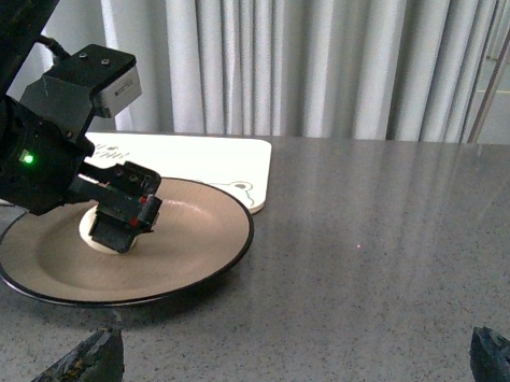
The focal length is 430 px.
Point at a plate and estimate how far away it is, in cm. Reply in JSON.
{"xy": [201, 237], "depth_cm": 41.8}
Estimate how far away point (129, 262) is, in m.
0.39
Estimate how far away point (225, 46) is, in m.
0.71
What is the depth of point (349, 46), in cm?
73.1
